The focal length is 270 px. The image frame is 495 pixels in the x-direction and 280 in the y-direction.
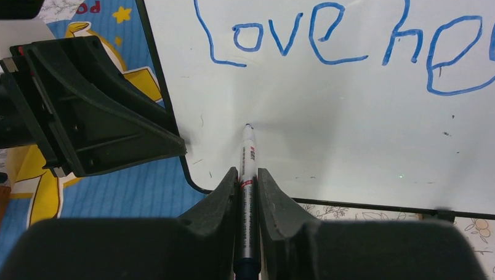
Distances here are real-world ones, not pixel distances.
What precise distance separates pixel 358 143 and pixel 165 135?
15.0cm

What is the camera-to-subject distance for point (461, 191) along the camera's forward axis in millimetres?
206

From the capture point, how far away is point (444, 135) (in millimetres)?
181

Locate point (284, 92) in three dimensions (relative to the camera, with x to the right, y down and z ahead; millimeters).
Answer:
(26, -34, 189)

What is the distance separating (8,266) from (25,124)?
211 mm

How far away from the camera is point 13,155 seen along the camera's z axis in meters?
0.32

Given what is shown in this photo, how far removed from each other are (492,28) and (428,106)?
0.05 meters

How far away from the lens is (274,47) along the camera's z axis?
173 mm

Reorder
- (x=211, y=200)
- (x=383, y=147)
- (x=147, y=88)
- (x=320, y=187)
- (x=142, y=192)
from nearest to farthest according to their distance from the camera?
(x=211, y=200)
(x=383, y=147)
(x=320, y=187)
(x=142, y=192)
(x=147, y=88)

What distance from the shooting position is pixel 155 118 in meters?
0.23

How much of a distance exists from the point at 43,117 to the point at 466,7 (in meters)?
0.27

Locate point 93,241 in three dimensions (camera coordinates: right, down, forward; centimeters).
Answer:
(-1.9, 1.2, 3.2)

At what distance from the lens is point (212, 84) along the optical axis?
197 mm

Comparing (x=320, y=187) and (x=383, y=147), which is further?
(x=320, y=187)

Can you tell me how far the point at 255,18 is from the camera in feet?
0.54

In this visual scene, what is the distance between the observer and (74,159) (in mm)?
202

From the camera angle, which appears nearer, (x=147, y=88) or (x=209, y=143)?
(x=209, y=143)
